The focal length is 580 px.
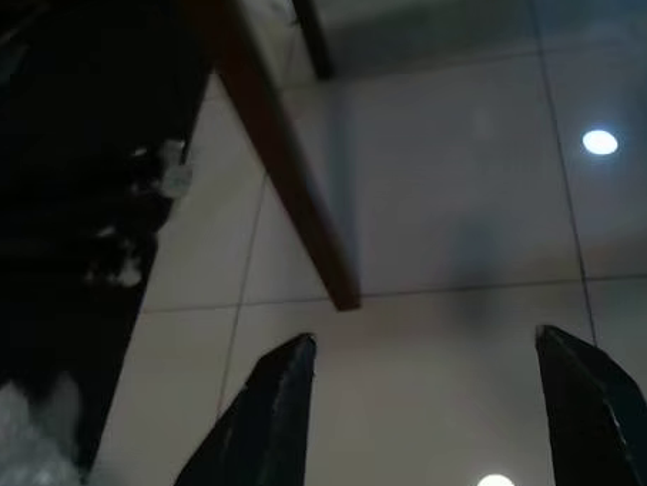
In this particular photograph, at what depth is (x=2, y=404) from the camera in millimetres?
874

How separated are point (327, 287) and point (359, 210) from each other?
0.205 meters

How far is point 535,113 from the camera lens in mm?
1032

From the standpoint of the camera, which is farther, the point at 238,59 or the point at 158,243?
the point at 158,243

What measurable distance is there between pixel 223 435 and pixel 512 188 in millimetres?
926

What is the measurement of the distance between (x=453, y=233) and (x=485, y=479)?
1.261ft

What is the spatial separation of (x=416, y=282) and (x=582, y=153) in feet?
1.207

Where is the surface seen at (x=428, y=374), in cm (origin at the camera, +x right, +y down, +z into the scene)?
(14.5, 18.3, 78.8)

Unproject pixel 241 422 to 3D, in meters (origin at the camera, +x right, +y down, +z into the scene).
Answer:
(-0.011, 0.025, 0.080)

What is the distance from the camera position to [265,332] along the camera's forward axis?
0.891 meters

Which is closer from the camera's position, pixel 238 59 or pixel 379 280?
pixel 238 59

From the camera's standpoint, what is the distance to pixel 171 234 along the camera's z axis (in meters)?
1.066

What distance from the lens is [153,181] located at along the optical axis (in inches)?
41.18

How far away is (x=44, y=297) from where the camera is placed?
1039 mm

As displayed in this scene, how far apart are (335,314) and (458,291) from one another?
0.188 m

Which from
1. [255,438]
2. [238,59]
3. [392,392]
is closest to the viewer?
[255,438]

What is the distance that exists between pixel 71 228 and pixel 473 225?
0.697 metres

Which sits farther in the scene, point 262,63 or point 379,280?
point 379,280

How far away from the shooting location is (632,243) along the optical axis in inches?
32.61

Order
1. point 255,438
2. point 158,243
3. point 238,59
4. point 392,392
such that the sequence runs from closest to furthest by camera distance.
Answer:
point 255,438, point 238,59, point 392,392, point 158,243

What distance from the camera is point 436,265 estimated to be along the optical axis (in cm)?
88.5

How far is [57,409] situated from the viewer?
893mm

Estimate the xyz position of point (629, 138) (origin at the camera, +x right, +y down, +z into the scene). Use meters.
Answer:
(0.514, -0.175, 0.942)
